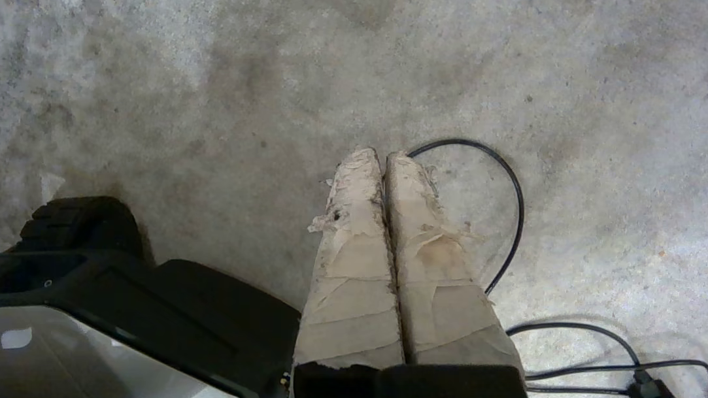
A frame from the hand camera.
### What's nearer the camera in this picture, the surface at column 622, row 304 or the surface at column 560, row 122? Tell me briefly.
Looks like the surface at column 560, row 122.

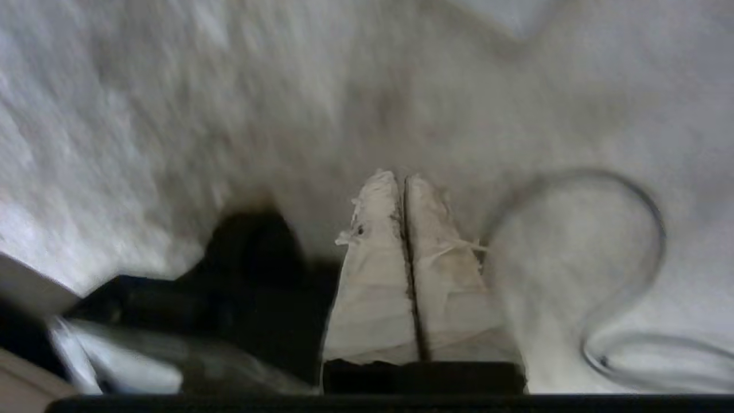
### What's nearer the camera in this picture, the surface at column 288, row 205 or the surface at column 84, row 257? Tell me briefly.
Looks like the surface at column 288, row 205.

